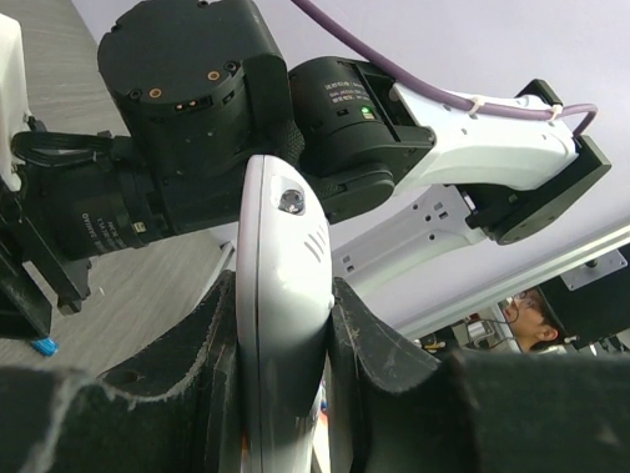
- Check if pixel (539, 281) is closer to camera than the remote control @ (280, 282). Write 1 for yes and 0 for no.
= 0
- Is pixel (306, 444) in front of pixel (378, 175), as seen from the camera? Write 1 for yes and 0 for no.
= 1
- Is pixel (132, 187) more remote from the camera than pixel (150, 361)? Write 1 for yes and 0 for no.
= 1
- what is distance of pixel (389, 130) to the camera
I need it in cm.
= 25.7
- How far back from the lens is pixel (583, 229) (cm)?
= 86.0
